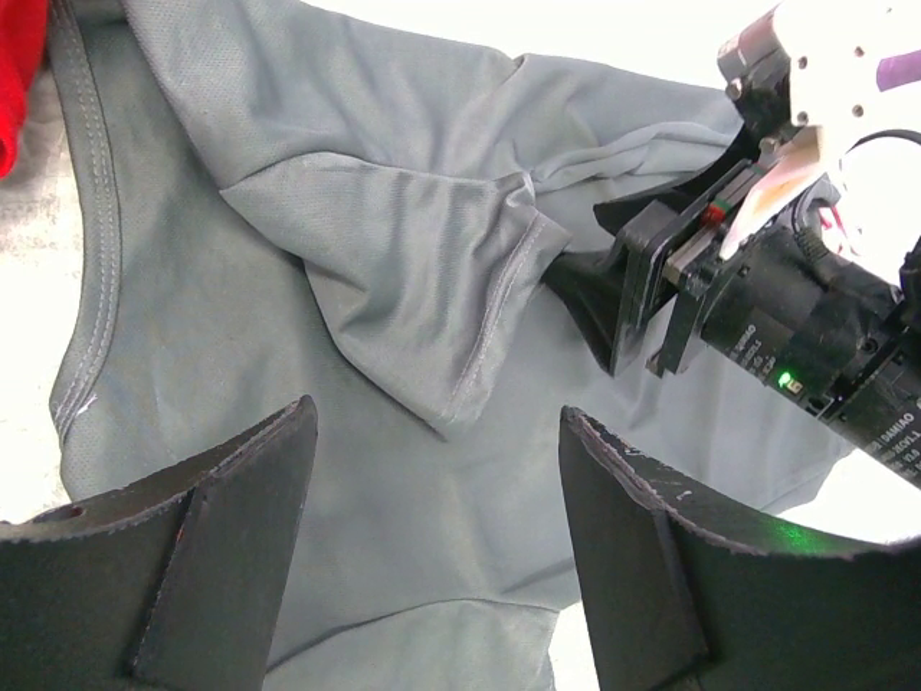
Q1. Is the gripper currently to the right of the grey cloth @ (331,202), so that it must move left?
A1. yes

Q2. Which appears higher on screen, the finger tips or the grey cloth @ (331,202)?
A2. the grey cloth @ (331,202)

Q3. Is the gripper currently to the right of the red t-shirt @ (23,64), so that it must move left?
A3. yes

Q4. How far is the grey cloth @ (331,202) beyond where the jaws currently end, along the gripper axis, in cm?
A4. 12.1 cm

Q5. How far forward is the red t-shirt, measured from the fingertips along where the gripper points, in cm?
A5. 10.7 cm

